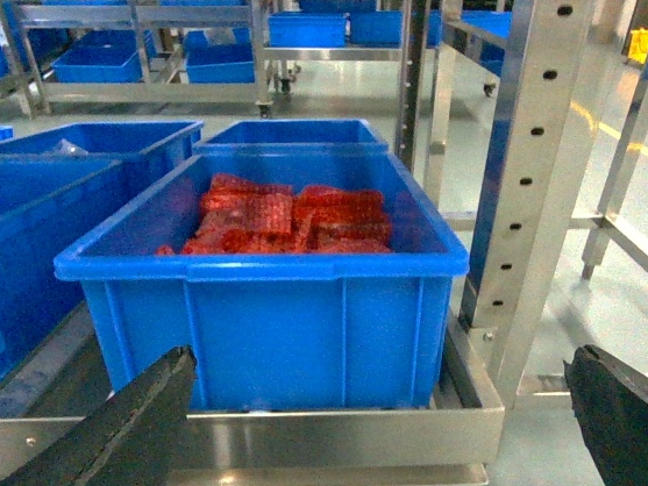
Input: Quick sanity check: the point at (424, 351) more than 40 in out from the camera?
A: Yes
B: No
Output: B
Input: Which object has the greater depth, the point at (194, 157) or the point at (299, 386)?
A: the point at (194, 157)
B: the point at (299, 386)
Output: A
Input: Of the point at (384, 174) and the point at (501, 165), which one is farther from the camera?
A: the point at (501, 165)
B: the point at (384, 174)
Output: B
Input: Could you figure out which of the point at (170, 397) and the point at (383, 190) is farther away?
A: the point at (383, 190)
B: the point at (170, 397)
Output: A
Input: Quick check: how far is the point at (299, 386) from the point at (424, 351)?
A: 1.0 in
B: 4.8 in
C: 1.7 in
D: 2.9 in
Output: B
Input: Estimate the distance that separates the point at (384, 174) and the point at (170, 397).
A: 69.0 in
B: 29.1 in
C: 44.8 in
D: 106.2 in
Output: B
